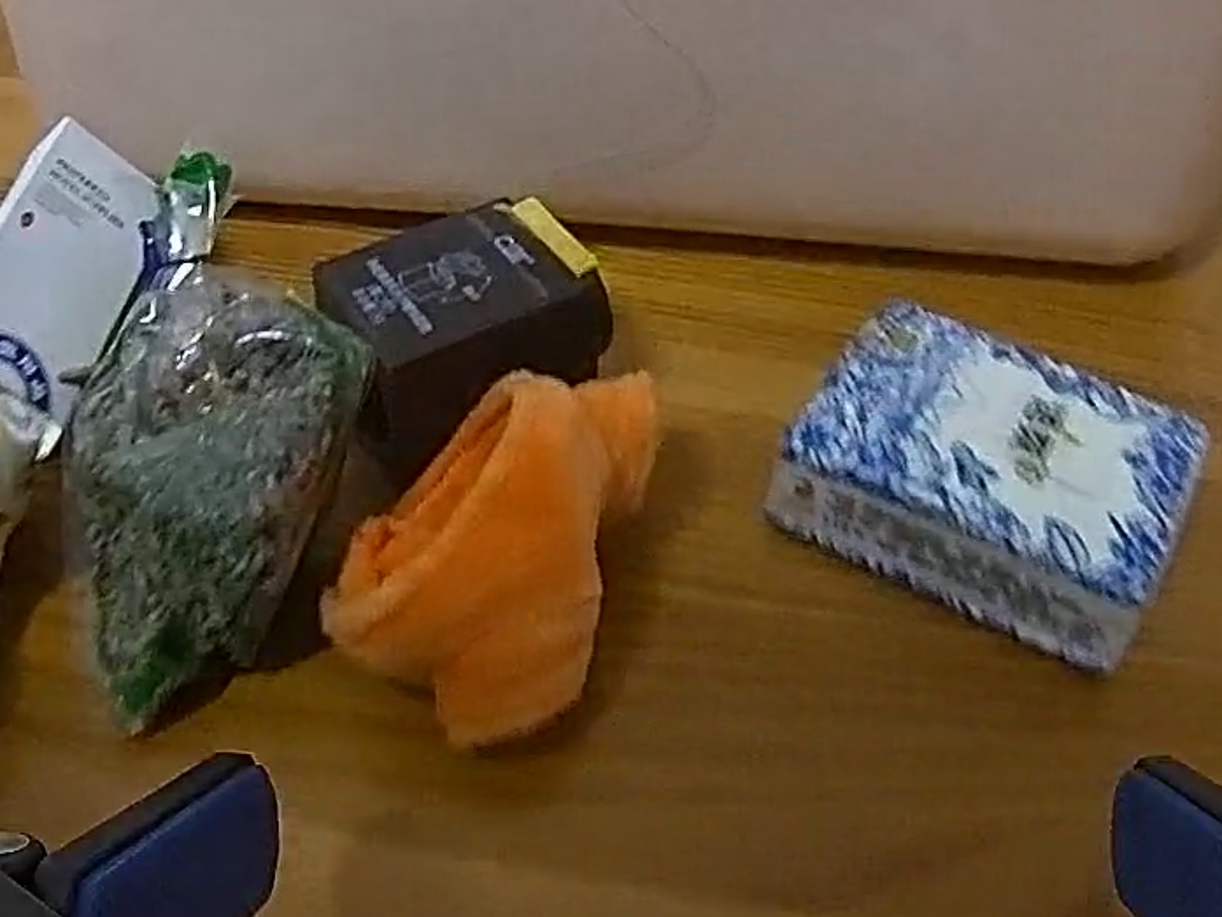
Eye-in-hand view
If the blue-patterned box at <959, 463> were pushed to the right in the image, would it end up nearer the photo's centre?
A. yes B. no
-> B.
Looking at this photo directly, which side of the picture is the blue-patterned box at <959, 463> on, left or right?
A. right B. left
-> A.
